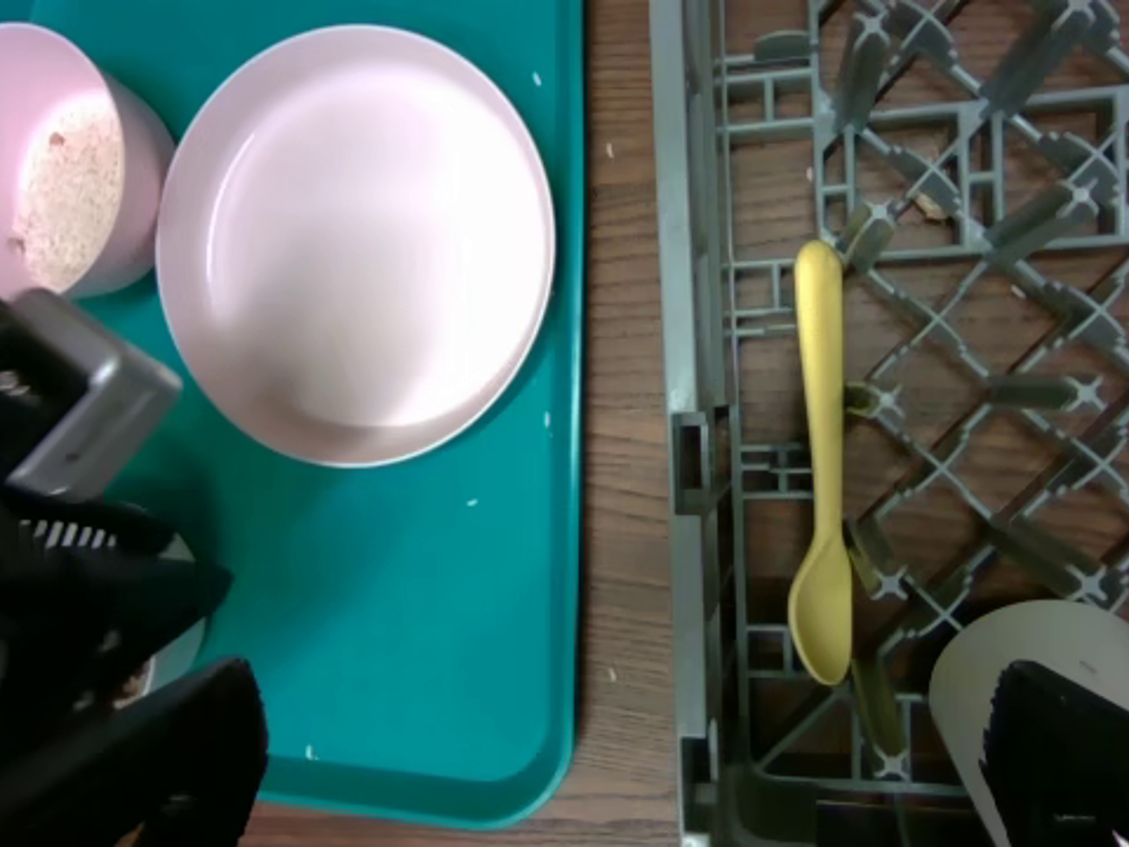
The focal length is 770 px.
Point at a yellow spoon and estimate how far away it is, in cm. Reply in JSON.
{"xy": [822, 587], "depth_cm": 27.2}
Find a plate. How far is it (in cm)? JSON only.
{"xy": [356, 245], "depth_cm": 34.1}
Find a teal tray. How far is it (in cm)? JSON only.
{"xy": [398, 615], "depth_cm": 34.9}
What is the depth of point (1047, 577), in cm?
25.9
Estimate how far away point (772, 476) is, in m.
0.301
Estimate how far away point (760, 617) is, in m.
0.305
